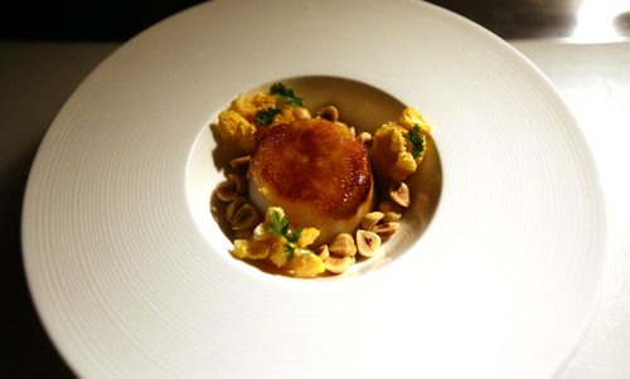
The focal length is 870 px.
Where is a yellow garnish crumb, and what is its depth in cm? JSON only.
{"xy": [281, 246], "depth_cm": 37.3}
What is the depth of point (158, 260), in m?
0.36
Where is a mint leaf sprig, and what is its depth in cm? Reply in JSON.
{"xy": [285, 233], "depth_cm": 37.6}
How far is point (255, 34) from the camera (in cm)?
43.7
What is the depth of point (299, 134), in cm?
41.4
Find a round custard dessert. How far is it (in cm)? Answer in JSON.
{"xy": [313, 175], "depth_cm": 40.2}
